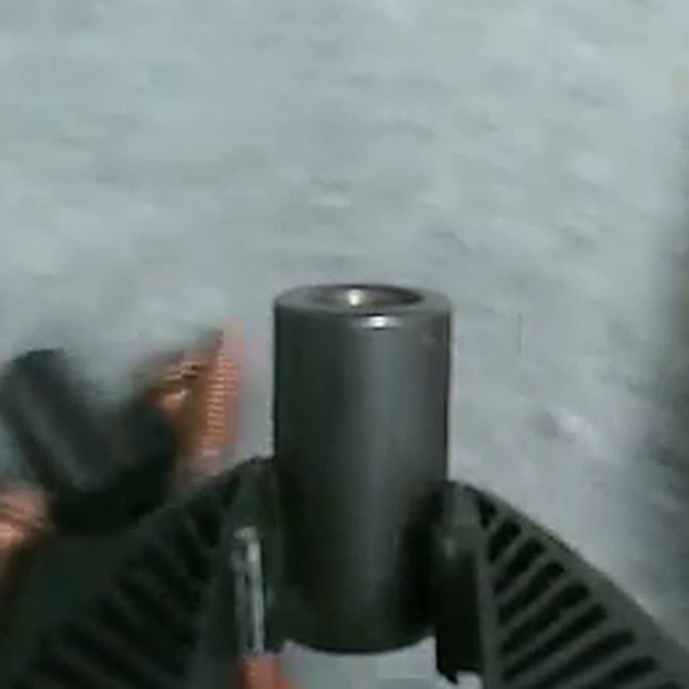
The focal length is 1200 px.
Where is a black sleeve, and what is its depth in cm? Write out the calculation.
Pixel: (357, 450)
Endpoints: (359, 653), (362, 286)
Apparent size = √((362 − 359)² + (653 − 286)²) = 367 px
True size ≈ 3.9 cm
Distance = focal length × true size ÷ apparent size = 1200 × 3.9 ÷ 367 = 12.8 cm
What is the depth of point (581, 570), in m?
0.108
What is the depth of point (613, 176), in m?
0.315
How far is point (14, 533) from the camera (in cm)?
20.8
